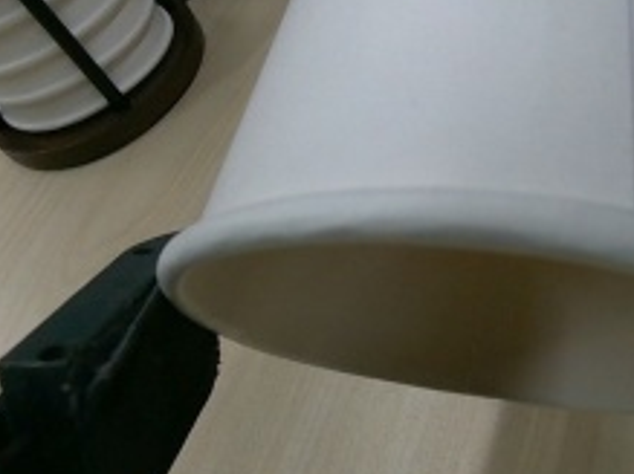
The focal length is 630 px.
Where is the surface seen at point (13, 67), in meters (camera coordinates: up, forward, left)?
(0.064, 0.250, 0.112)

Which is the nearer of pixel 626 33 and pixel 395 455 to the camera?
pixel 626 33

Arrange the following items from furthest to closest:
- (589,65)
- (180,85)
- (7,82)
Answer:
(180,85), (7,82), (589,65)

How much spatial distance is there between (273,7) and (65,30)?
0.321 ft

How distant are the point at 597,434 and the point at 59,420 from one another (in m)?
0.12

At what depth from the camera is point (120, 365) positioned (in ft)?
0.24

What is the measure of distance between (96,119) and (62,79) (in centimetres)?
2.1

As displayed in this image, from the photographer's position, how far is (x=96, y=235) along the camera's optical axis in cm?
25.3

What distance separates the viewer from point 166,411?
8.3 cm

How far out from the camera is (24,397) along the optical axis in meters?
0.07

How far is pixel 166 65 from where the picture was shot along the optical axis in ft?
0.91

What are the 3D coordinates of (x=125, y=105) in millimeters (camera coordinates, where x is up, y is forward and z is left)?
(54, 268, 77)

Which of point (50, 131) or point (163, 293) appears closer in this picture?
point (163, 293)

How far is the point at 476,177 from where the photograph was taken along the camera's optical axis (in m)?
0.05

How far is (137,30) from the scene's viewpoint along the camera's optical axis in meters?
0.27

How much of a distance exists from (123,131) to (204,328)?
0.660ft

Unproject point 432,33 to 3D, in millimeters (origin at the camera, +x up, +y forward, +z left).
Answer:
(20, 59, -11)

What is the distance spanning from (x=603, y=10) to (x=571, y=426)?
11.9cm

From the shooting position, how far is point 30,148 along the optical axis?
27.8cm

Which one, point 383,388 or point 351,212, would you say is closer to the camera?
point 351,212

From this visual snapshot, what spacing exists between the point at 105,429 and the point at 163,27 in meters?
0.24

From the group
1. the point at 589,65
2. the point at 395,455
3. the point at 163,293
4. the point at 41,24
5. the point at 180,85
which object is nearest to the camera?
the point at 589,65

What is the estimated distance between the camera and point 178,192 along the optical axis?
25.0 centimetres
